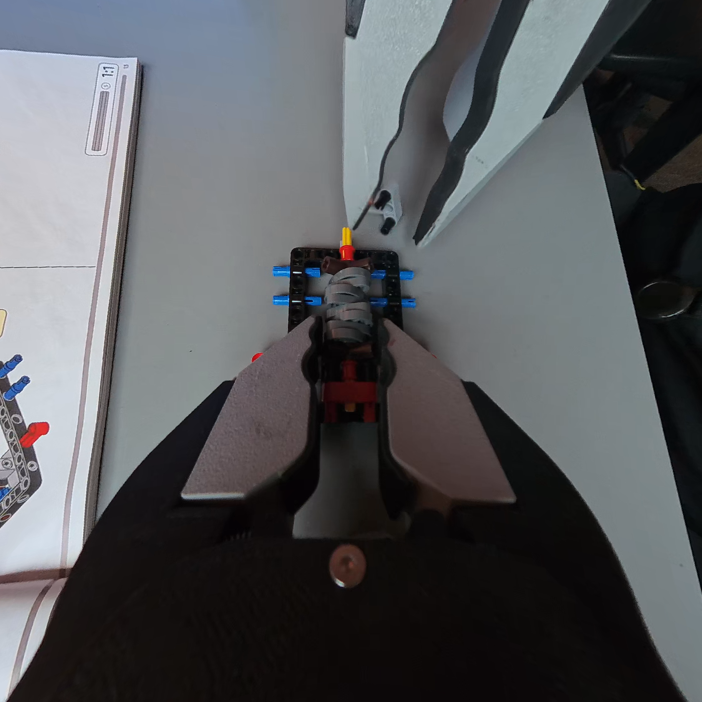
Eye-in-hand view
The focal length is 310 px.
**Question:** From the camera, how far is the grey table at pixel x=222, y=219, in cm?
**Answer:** That's 16.6 cm.

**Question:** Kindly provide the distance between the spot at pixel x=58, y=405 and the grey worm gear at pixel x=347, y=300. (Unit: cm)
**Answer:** Around 13.3 cm, point to point.

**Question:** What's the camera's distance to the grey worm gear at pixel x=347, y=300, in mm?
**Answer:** 132 mm.

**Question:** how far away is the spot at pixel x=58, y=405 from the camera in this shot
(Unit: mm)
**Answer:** 134 mm from the camera.

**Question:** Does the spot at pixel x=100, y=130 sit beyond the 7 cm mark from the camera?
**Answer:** Yes

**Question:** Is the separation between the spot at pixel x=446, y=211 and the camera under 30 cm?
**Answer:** Yes

